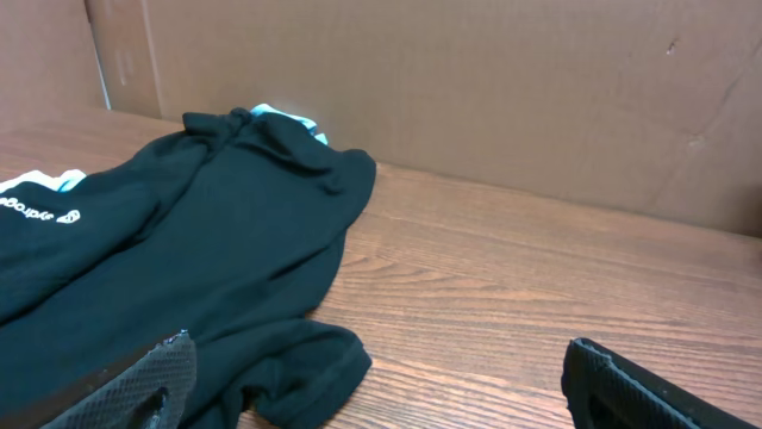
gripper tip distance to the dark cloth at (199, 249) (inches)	12.0
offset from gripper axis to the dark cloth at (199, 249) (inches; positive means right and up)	(-6.5, -4.4)
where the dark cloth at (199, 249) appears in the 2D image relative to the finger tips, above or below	above
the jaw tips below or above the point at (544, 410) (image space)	above
